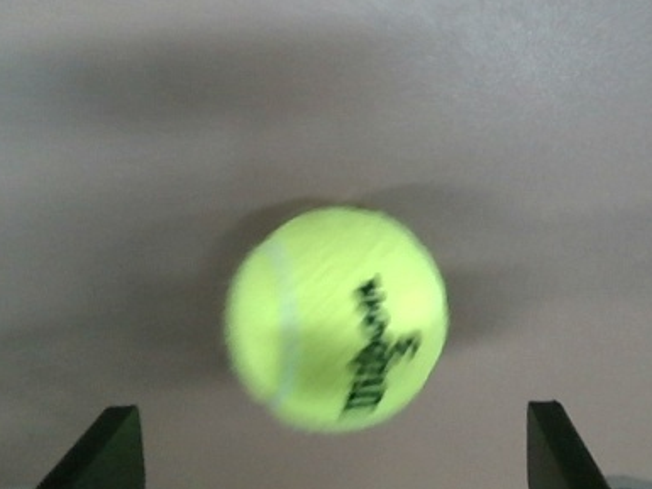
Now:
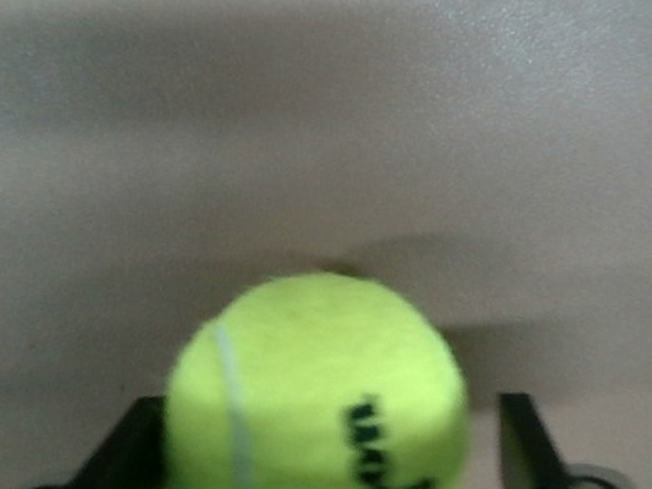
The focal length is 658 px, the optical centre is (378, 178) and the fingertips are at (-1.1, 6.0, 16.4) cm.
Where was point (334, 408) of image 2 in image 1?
[349, 286]
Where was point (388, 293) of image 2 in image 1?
[390, 217]
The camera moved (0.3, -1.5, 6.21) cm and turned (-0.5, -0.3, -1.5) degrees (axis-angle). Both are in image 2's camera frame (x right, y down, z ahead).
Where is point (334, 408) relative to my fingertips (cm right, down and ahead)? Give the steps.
Same point in image 1: (349, 286)
Lens distortion: small
Corrected for the turn = (349, 286) rotated by (0.5, 0.3, 1.5) degrees = (350, 279)
Shift in y = 279 - 408 = -129 px
Pixels from centre = 279 - 178 = 101 px
Depth = (focal length · move down - pixels from centre · move ahead) / shift = (658 · (-1.5) - 101 · 6.21) / (-129) = (-987 - 627.21) / (-129) = -1614.21 / (-129) = 12.5 cm
Right of the camera = (x - centre x) · depth / focal length = (334 - 378) · 12.5 / 658 = -0.8 cm
Down from the camera = (y - centre y) · depth / focal length = (408 - 178) · 12.5 / 658 = 4.4 cm
From the fingertips = (right, down, depth) - fingertips = (-0.8, 4.4, 12.5) - (-1.1, 6.0, 16.4) = (0.3, -1.6, -3.9) cm
If I closed now, would that point be between the fingertips? no
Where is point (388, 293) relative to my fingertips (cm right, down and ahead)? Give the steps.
Same point in image 1: (390, 217)
Lens distortion: small
Corrected for the turn = (390, 217) rotated by (0.5, 0.3, 1.5) degrees = (392, 212)
Shift in y = 212 - 293 = -81 px
Pixels from centre = 212 - 178 = 34 px
Depth = (focal length · move down - pixels from centre · move ahead) / shift = (658 · (-1.5) - 34 · 6.21) / (-81) = (-987 - 211.14) / (-81) = -1198.14 / (-81) = 14.8 cm
Right of the camera = (x - centre x) · depth / focal length = (388 - 378) · 14.8 / 658 = 0.2 cm
Down from the camera = (y - centre y) · depth / focal length = (293 - 178) · 14.8 / 658 = 2.6 cm
From the fingertips = (right, down, depth) - fingertips = (0.2, 2.6, 14.8) - (-1.1, 6.0, 16.4) = (1.3, -3.4, -1.6) cm
If I closed now, would that point be between the fingertips? no
